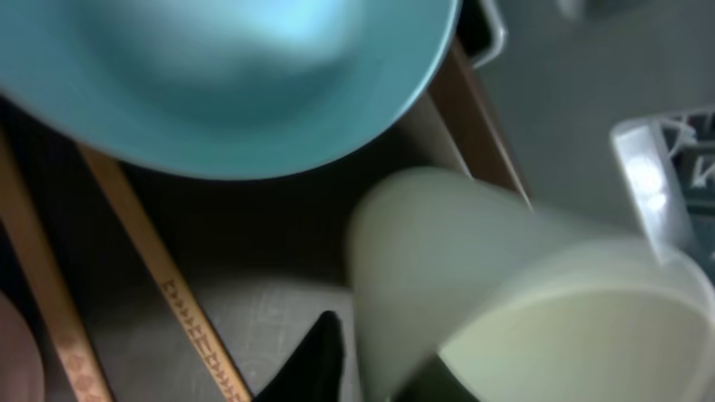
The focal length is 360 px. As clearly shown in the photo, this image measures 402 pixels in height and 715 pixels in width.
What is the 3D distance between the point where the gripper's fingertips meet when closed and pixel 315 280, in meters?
0.051

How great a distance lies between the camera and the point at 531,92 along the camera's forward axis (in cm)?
13.4

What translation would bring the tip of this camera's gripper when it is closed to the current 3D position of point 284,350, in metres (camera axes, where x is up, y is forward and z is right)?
(-0.024, 0.045, -0.029)

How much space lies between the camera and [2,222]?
10.6 cm

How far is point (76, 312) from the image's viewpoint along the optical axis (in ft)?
0.371

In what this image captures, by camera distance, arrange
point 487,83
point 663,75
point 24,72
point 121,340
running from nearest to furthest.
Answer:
point 24,72
point 663,75
point 121,340
point 487,83

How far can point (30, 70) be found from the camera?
2.96 inches

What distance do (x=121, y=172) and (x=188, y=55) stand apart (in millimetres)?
43

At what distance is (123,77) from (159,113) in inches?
0.55

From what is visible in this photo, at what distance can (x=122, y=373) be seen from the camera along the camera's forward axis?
0.396 ft

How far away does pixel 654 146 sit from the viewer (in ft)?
0.379

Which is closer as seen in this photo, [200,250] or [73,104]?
[73,104]

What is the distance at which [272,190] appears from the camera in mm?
133

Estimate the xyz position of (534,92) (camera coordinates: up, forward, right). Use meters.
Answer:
(0.041, 0.133, 0.064)

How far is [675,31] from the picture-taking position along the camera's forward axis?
91mm

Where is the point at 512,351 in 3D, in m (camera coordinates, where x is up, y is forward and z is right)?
(-0.053, 0.128, 0.054)

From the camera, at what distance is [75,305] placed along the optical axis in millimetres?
113

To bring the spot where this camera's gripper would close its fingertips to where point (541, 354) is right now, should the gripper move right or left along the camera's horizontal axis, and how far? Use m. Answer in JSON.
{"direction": "right", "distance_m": 0.064}

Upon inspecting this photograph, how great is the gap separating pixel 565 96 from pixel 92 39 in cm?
14.7

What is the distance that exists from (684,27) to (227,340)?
6.48 inches

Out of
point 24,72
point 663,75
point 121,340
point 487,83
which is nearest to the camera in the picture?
point 24,72

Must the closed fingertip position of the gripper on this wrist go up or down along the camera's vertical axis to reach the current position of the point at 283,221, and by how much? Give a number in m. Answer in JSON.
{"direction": "up", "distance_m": 0.026}

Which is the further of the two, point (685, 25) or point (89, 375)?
point (89, 375)

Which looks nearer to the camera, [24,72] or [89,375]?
[24,72]

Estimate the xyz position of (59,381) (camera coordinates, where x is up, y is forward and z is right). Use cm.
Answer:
(-5.7, 11.4, -9.5)

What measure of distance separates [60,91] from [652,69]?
14.8cm

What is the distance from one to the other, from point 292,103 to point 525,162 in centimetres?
10.2
